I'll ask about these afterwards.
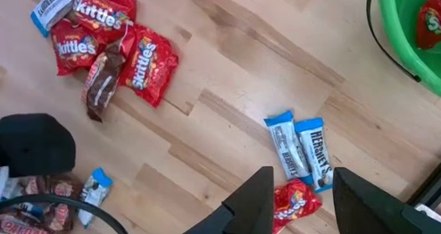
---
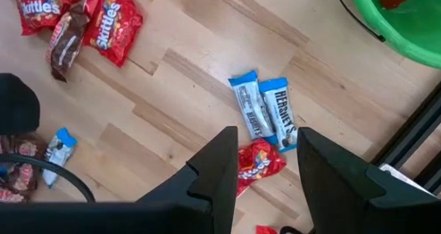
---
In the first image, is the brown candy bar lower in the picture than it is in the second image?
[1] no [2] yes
2
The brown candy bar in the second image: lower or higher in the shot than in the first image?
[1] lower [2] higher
2
